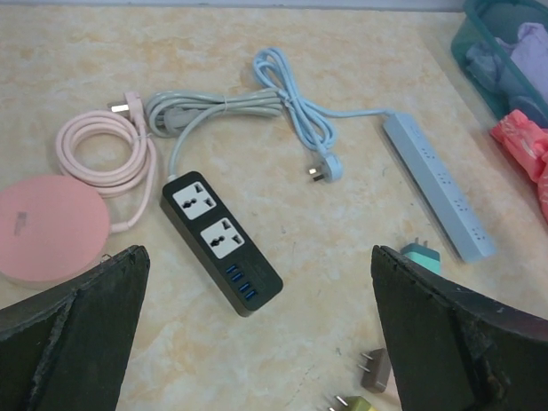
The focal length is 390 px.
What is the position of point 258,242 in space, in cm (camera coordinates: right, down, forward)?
(-1.9, 4.2, 43.4)

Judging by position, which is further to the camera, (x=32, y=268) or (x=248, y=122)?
(x=248, y=122)

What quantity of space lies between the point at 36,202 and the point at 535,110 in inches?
27.36

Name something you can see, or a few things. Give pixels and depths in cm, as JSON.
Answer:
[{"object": "brown plug", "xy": [377, 370], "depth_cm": 38.1}]

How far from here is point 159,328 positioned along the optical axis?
0.360 metres

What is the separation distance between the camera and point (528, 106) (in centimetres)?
62.2

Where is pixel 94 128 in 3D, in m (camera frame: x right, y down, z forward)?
(-0.200, -0.086, 0.417)

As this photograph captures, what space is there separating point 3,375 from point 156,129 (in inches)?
16.41

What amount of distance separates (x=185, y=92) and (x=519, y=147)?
50.0 cm

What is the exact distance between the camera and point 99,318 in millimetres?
102

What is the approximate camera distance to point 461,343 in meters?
0.086

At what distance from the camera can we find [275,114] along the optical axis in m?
0.512

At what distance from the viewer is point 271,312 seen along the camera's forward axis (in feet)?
1.315

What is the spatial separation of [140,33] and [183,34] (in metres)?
0.061

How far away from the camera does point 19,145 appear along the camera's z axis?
0.402 metres

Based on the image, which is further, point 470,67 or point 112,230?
point 470,67

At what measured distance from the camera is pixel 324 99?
577mm

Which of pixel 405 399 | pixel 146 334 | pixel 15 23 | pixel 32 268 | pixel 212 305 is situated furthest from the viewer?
pixel 15 23
